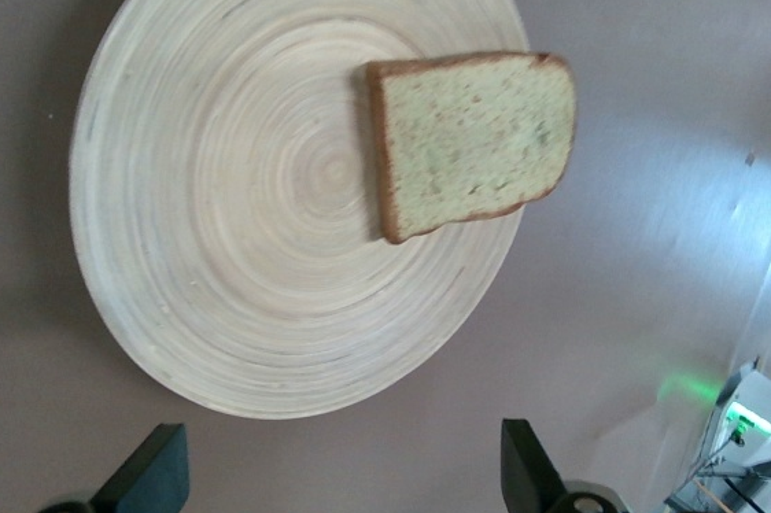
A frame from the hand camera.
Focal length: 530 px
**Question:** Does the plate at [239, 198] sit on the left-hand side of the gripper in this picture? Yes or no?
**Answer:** Yes.

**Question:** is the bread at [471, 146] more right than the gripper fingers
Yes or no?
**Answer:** Yes.

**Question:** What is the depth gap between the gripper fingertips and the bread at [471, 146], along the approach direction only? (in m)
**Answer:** 0.190 m.

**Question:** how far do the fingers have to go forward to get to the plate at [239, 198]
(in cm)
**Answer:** 13.9 cm.

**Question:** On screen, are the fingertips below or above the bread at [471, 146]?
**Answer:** Below.

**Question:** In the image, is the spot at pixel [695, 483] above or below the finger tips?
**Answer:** Below.

